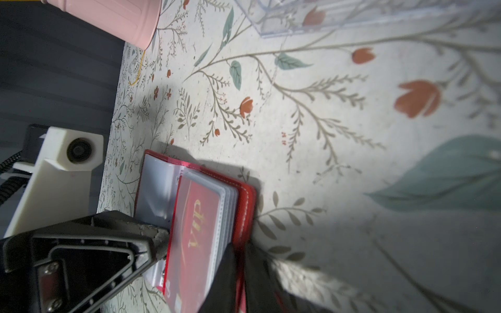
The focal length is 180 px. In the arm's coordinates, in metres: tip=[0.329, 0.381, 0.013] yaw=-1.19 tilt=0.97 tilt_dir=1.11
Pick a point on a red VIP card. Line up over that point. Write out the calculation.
Red VIP card: at (192, 253)
Spot straight below the gripper: (243, 253)
Offset right in the picture ≈ -0.028 m
Offset up in the picture ≈ -0.002 m
Picture right, in the arm's axes = (cos(yaw), sin(yaw)) = (cos(-1.19), sin(-1.19)) = (0.372, -0.928)
Picture up, in the arm's axes = (-sin(yaw), cos(yaw)) = (0.928, 0.372)
Move = offset right · picture right + offset up · picture up = -0.028 · (0.372, -0.928) + (-0.002) · (0.928, 0.372) = (-0.012, 0.025) m
Target = tip + move = (0.329, 0.381) + (-0.012, 0.025) = (0.317, 0.406) m
Distance to move = √((-0.012)² + 0.025²) = 0.028 m
Lined up before moving (within 0.02 m)? 0.028 ≥ 0.02, so no
